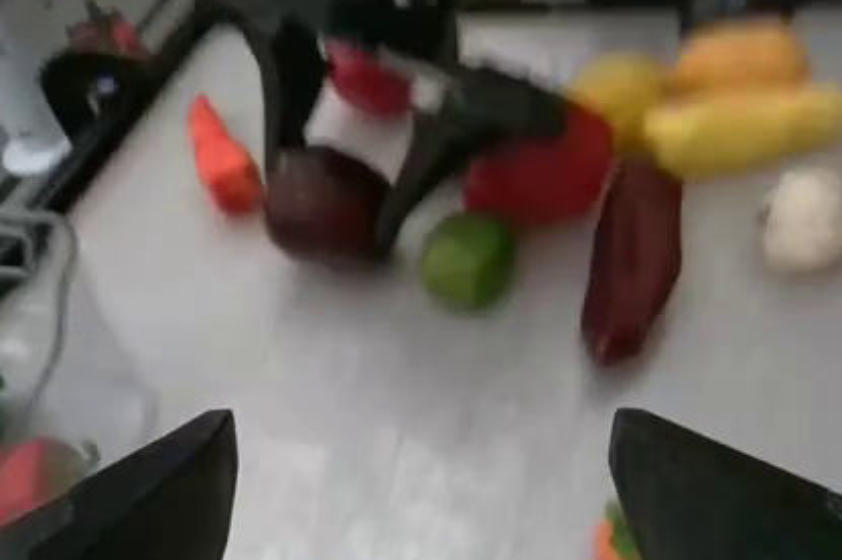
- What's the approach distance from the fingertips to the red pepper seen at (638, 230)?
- 0.215 m along the approach axis.
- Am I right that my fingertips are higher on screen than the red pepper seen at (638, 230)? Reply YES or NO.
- NO.
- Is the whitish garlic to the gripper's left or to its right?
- right
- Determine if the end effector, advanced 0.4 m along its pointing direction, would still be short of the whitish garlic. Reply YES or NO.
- NO.
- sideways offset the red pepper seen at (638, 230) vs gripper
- My estimate is 0.121 m to the right.
